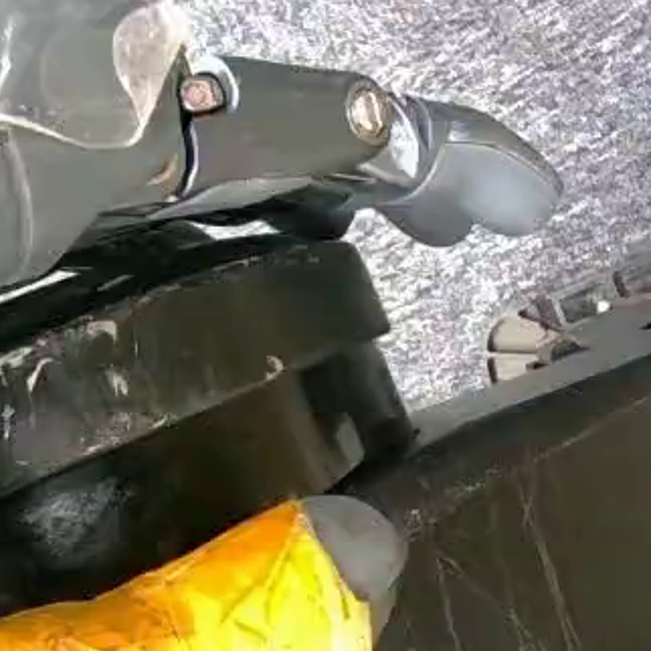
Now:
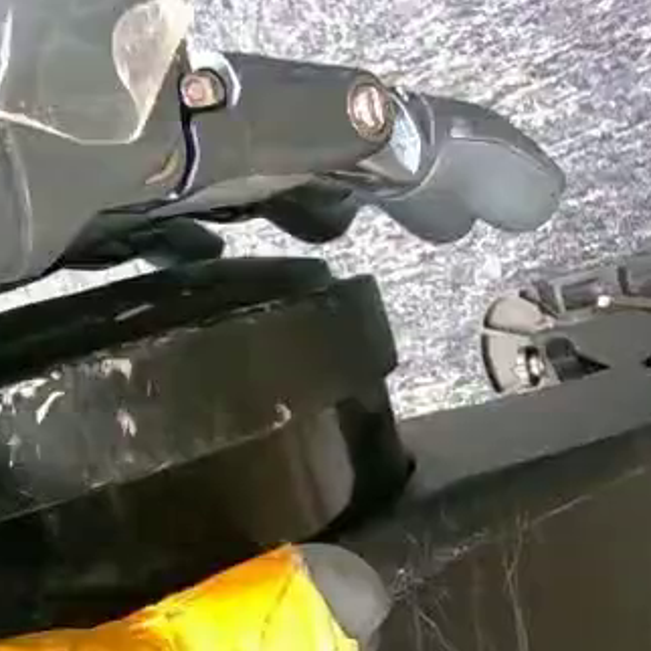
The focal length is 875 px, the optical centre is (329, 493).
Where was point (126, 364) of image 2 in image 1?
[110, 325]
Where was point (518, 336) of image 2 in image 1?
[524, 355]
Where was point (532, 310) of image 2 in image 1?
[534, 327]
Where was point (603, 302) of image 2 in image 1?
[603, 307]
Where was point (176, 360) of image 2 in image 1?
[159, 317]
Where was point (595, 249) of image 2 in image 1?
[587, 260]
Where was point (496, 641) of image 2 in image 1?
[523, 579]
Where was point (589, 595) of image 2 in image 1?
[614, 527]
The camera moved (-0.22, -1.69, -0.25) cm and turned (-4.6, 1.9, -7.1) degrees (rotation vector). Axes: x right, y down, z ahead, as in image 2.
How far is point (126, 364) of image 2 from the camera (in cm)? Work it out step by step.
In image 1: (110, 325)
Lens distortion: small
With the camera's turn undone = (110, 325) rotated by (4.6, -1.9, 7.1) degrees = (102, 221)
Parallax in y = 221 − 364 = -143 px
Pixels from centre = 221 − 493 = -272 px
Depth = (focal length × move down − pixels from centre × move ahead) / parallax = (875 × (-1.69) − (-272) × (-0.25)) / (-143) = (-1478.75 − 68) / (-143) = -1546.75 / (-143) = 10.8 cm
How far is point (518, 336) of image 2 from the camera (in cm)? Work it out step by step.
In image 1: (524, 355)
Lens distortion: small
With the camera's turn undone = (524, 355) rotated by (4.6, -1.9, 7.1) degrees = (516, 307)
Parallax in y = 307 − 336 = -29 px
Pixels from centre = 307 − 493 = -186 px
Depth = (focal length × move down − pixels from centre × move ahead) / parallax = (875 × (-1.69) − (-186) × (-0.25)) / (-29) = (-1478.75 − 46.5) / (-29) = -1525.25 / (-29) = 52.6 cm
